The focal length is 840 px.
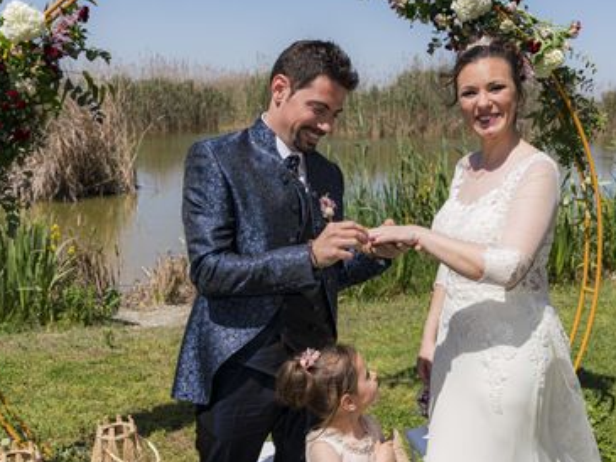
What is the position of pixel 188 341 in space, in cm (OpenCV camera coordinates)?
(-42, 40, 302)

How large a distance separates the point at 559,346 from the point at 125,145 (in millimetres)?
13494

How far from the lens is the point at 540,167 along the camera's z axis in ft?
9.94

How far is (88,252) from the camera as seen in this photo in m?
9.44

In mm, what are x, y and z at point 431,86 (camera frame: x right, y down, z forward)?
(2821, -3290, 19176)

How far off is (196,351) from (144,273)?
806 centimetres

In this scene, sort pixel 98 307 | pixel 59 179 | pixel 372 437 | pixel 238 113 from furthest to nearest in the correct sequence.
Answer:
1. pixel 238 113
2. pixel 59 179
3. pixel 98 307
4. pixel 372 437

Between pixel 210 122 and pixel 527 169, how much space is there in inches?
888

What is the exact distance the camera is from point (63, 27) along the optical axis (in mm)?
4467

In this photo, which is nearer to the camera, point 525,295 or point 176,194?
point 525,295

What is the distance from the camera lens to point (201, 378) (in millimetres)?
2940

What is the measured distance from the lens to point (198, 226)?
289 centimetres

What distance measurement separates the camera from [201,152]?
2.95 metres

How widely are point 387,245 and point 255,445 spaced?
869 mm

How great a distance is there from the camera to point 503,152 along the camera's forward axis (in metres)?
3.19

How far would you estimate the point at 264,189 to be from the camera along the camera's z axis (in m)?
2.93

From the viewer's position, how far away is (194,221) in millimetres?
2903

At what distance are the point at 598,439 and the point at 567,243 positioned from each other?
4.33 meters

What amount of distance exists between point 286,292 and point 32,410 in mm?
3700

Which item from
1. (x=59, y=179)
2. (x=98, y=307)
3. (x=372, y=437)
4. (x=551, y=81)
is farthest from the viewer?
(x=59, y=179)

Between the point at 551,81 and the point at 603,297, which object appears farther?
the point at 603,297

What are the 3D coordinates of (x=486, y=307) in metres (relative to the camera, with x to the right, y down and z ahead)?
(0.69, 0.30, 3.18)

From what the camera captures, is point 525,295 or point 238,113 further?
point 238,113
